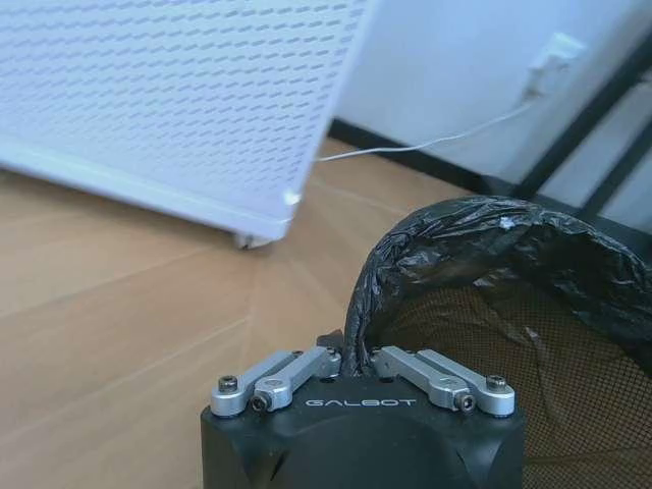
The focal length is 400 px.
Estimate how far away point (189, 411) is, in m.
0.460
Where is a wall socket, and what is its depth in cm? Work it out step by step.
Pixel: (562, 50)
Edges: (536, 56), (562, 75)
Size in the image = sqrt((562 - 536)^2 + (75 - 56)^2) = 32 px
Actual size ≈ 7.5 cm
Distance from the camera = focal length * actual size / size in the image = 400 * 7.5 / 32 = 93.8 cm
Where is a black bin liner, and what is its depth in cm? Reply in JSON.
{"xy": [507, 285], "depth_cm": 25.8}
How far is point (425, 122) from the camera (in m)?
1.040
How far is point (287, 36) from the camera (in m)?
0.428
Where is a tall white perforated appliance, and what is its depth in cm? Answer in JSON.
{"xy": [186, 109], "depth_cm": 48.6}
